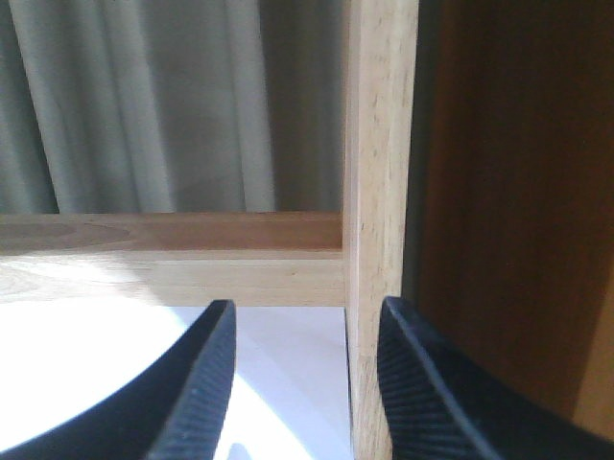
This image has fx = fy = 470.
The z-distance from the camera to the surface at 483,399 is 73 mm.
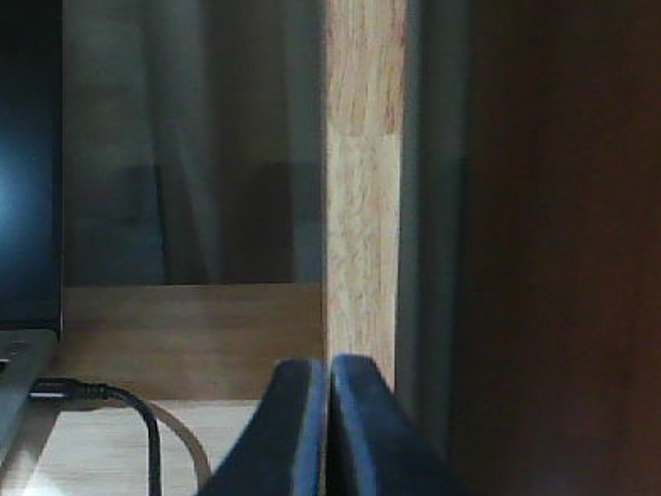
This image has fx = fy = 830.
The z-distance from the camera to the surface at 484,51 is 614 mm.
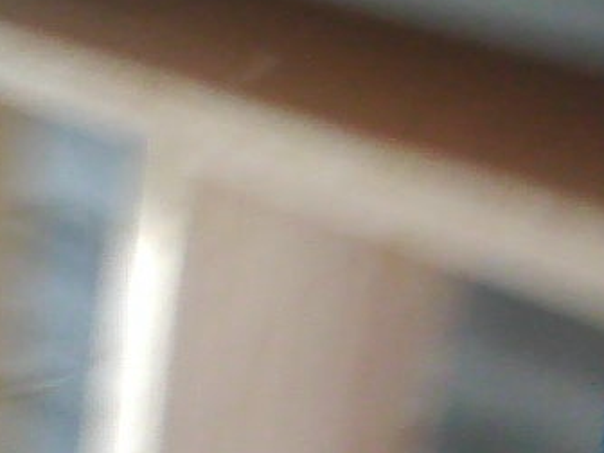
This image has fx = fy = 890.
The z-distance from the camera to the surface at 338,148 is 268 mm.
